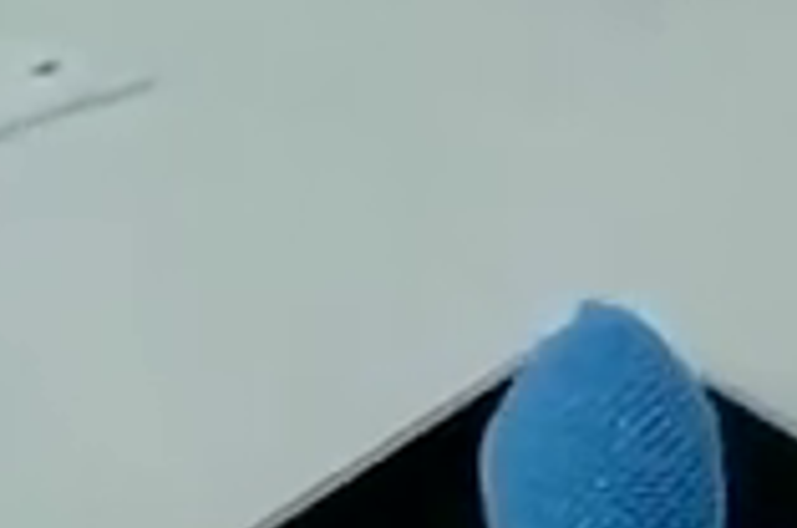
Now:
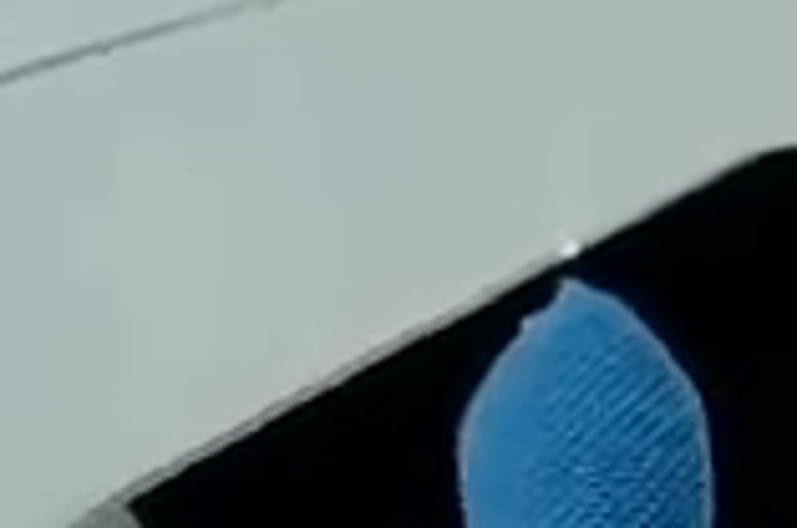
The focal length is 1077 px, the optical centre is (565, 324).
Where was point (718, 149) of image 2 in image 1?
[473, 345]
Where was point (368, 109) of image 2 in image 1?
[30, 303]
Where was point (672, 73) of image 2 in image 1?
[442, 220]
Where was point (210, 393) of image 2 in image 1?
out of view
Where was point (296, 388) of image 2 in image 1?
out of view
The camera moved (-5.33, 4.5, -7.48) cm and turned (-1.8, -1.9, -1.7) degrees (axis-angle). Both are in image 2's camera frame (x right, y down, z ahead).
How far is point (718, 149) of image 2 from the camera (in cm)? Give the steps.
In image 1: (473, 345)
Lens distortion: small
Corrected for the turn = (473, 345) rotated by (1.8, 1.9, 1.7) degrees = (509, 309)
Parallax in x = 509 - 718 = -209 px
Pixels from centre = 509 - 565 = -56 px
Depth = (focal length * move right - pixels from centre * move ahead) / parallax = (1077 * (-5.33) - (-56) * (-7.48)) / (-209) = (-5740.41 - 418.88) / (-209) = -6159.29 / (-209) = 29.5 cm
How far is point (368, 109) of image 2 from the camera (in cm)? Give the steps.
In image 1: (30, 303)
Lens distortion: too large to triangulate
Estimated depth ≈ 29.0 cm
